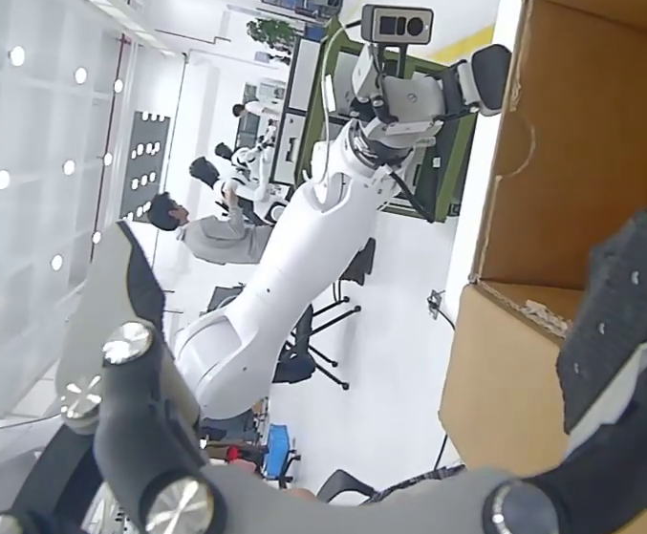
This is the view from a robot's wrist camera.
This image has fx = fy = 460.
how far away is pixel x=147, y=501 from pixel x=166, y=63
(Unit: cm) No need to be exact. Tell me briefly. The actual distance between pixel x=166, y=63 and pixel x=147, y=501 is close to 708 cm.
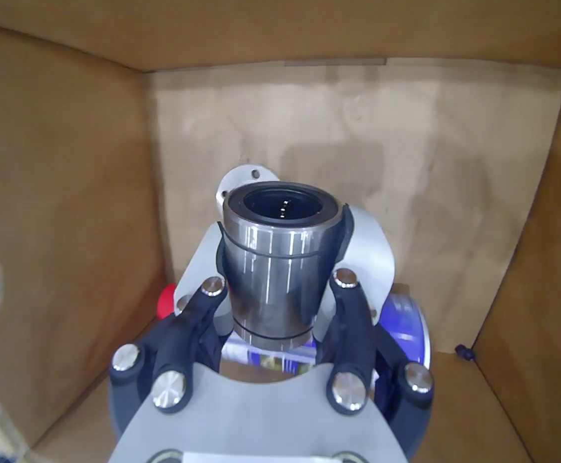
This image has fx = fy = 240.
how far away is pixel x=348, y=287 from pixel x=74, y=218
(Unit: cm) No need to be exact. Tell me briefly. The actual distance between pixel x=74, y=218 and pixel x=348, y=287 is close to 16 cm.
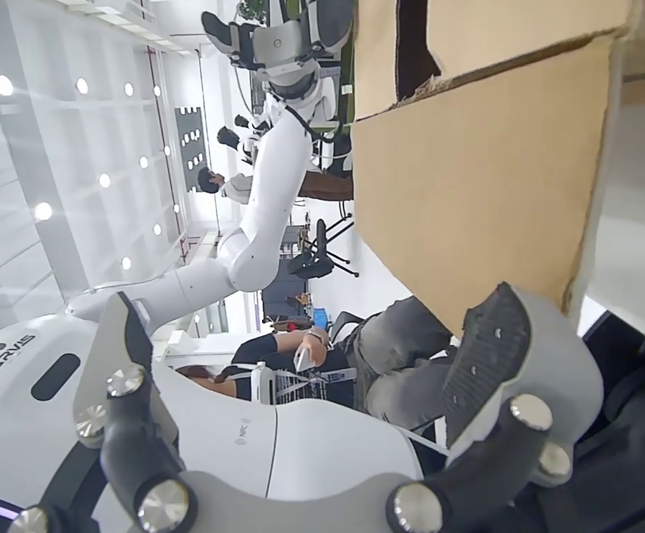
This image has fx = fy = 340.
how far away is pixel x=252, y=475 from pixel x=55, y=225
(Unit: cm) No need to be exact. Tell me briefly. The actual distance between pixel x=55, y=225 and pixel x=252, y=475 is close to 552 cm.
